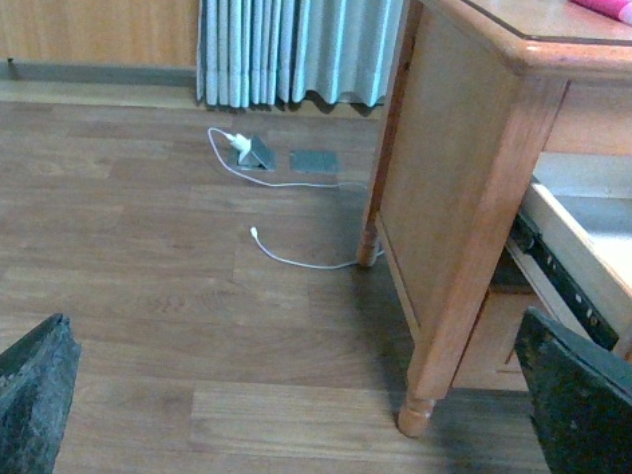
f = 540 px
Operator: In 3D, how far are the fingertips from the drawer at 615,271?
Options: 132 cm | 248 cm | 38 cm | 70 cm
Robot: 38 cm
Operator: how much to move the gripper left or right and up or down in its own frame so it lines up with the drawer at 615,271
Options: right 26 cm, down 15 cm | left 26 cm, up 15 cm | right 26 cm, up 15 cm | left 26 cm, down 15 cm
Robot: right 26 cm, down 15 cm
